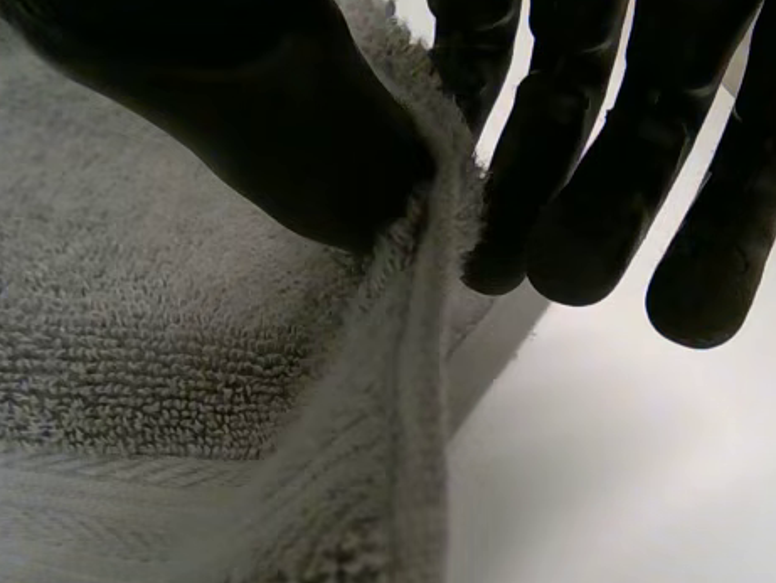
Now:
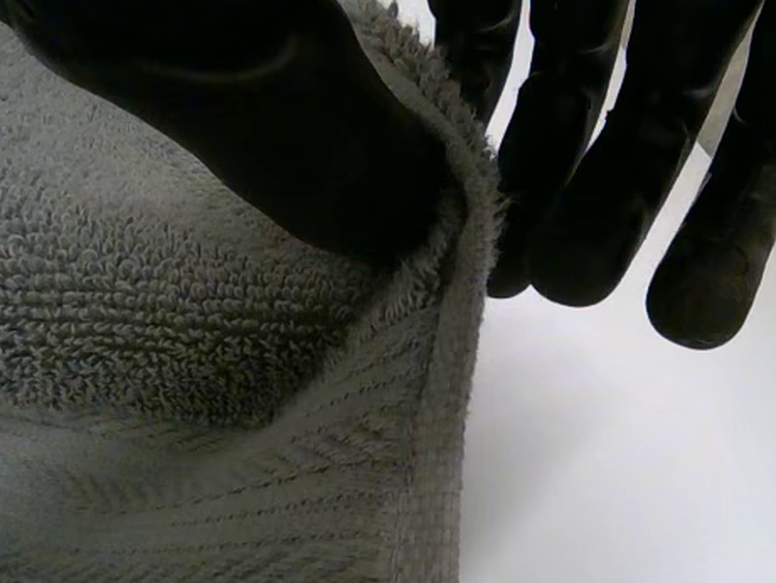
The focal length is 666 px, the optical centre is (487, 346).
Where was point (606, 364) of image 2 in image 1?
[734, 426]
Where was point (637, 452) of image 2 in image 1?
[771, 521]
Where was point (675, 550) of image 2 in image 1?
out of view
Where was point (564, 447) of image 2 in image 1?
[695, 516]
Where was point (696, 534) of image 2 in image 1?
out of view
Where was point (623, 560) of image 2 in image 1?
out of view
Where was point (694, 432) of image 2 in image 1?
out of view
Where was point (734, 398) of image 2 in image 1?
out of view
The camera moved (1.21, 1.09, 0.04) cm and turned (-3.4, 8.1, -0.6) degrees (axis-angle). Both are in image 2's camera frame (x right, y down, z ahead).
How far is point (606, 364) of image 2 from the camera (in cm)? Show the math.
Match in image 1: (734, 426)
Lens distortion: small
Without the rotation = (734, 426) rotated by (3.4, -8.1, 0.6) degrees = (630, 386)
Parallax in x = 630 - 606 = 24 px
Pixels from centre = 630 - 487 = 143 px
Depth = (focal length * move right - pixels from centre * move ahead) / parallax = (666 * 1.21 - 143 * 0.04) / 24 = (805.86 - 5.72) / 24 = 800.14 / 24 = 33.3 cm
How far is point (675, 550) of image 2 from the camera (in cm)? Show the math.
Match in image 1: out of view, so can't triangulate
Estimated depth: about 28.6 cm
